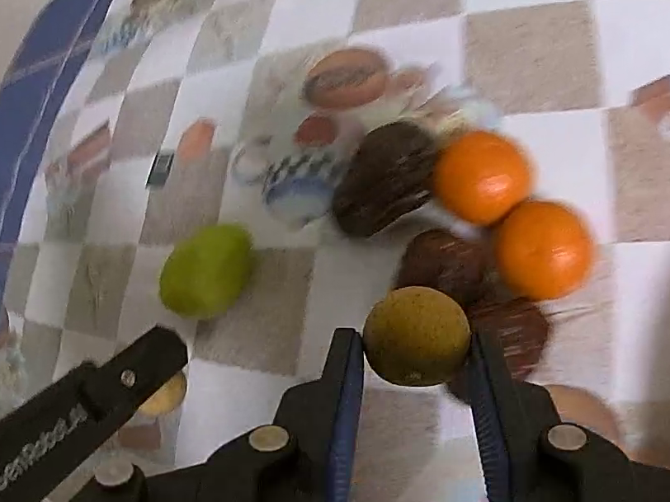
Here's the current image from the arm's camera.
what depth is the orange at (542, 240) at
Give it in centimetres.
It's 16.7 centimetres away.
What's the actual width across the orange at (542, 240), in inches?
It's about 1.4 inches across.
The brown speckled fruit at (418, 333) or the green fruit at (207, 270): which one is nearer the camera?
Going with the brown speckled fruit.
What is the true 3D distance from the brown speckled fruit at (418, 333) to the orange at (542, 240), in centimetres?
Roughly 6.8 centimetres.
